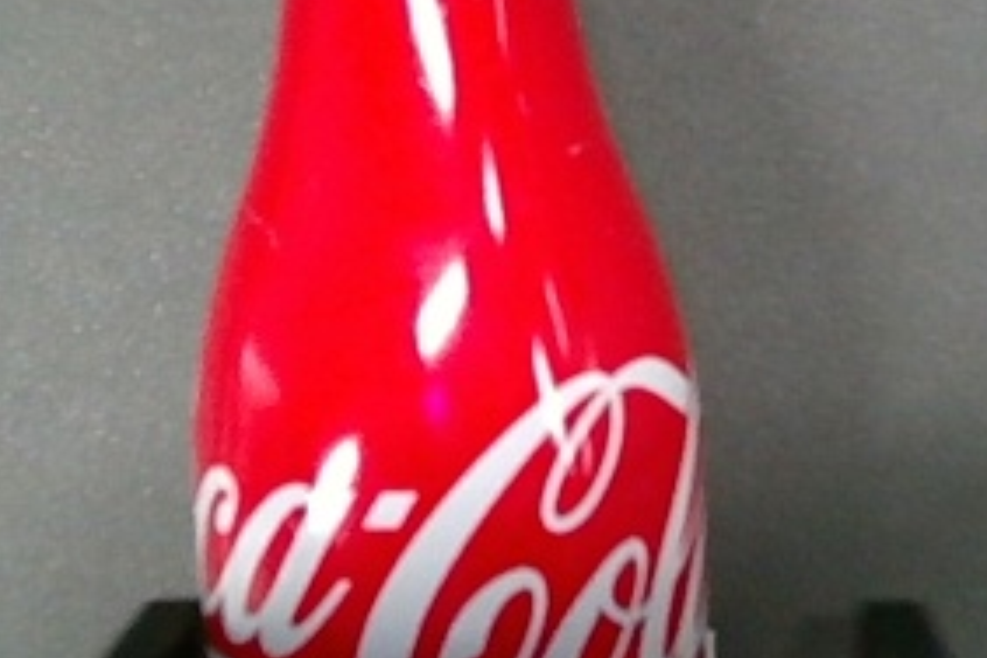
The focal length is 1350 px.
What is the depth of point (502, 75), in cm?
12.3
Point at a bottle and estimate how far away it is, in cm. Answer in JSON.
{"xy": [453, 397], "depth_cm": 11.4}
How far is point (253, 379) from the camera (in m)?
0.120
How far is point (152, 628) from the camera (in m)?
0.136
